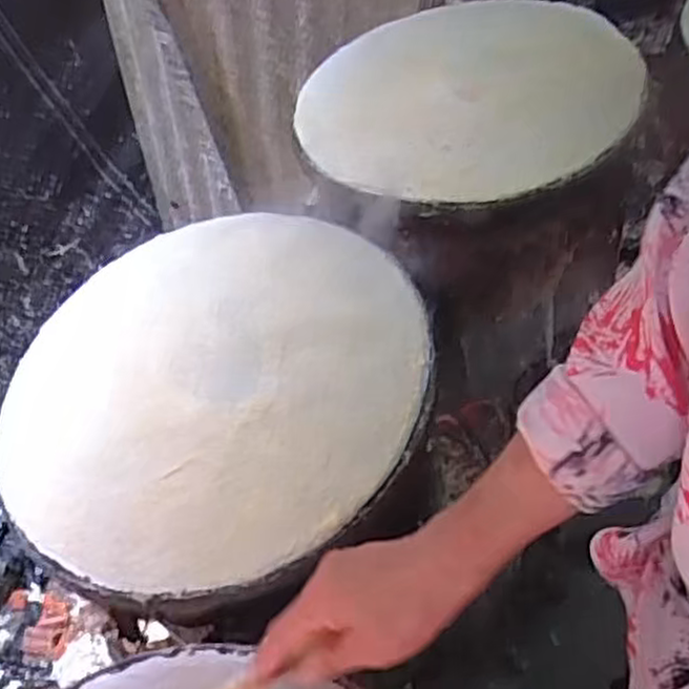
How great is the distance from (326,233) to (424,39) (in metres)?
0.374

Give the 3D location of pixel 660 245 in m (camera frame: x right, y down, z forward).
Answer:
(0.169, -0.053, 0.410)

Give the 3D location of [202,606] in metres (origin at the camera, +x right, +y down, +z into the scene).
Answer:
(-0.103, 0.190, 0.565)

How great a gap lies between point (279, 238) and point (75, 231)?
1.010 metres

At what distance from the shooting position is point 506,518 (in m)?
0.431

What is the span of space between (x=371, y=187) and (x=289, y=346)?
0.214 m

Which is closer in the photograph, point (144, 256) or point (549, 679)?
point (144, 256)

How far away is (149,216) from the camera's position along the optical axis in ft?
5.725

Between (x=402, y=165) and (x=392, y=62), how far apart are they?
20.5 centimetres

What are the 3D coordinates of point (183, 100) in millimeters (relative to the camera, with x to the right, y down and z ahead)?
(-273, -414, 1315)

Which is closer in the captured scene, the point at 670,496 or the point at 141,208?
the point at 670,496

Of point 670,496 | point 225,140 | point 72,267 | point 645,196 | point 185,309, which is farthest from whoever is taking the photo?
point 72,267

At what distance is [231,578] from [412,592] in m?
0.182

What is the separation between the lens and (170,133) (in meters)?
1.422

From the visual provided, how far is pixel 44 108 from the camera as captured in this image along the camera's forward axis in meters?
1.444

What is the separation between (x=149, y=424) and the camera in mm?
637

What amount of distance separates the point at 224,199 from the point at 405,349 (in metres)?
0.926

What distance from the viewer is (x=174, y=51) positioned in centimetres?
122.1

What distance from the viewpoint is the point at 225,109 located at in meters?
1.332

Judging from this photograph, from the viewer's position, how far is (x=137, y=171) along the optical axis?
1.654 m

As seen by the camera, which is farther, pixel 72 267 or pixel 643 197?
pixel 72 267

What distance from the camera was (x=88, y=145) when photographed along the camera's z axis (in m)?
1.564

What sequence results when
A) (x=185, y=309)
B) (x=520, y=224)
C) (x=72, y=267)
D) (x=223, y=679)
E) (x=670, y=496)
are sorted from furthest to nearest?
(x=72, y=267), (x=520, y=224), (x=185, y=309), (x=670, y=496), (x=223, y=679)
